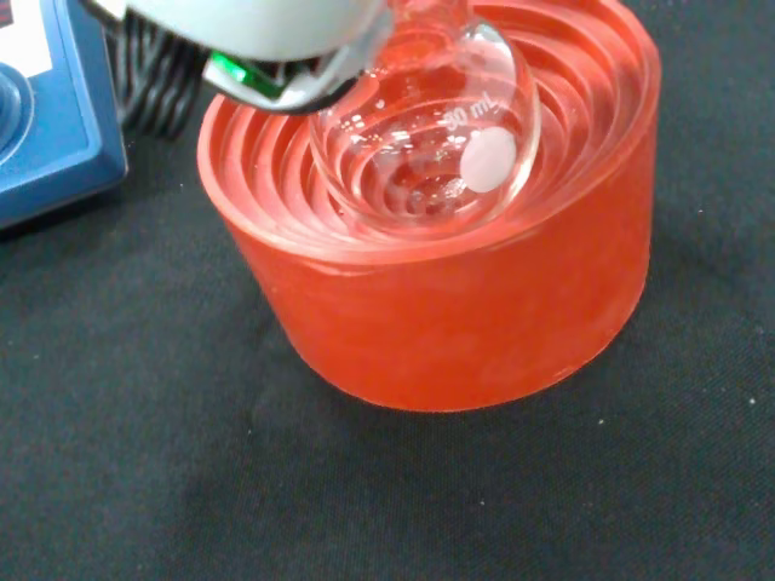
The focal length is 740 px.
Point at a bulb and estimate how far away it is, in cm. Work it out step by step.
Location: (424, 151)
Endpoints: (367, 223), (499, 34)
Size in pixels = sqrt((499 - 367)^2 + (223 - 34)^2) = 231 px
Real size: about 4.6 cm
Distance from the camera = focal length * real size / size in pixels = 740 * 4.6 / 231 = 14.7 cm
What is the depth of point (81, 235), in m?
0.225
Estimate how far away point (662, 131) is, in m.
0.200
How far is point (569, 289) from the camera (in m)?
0.138
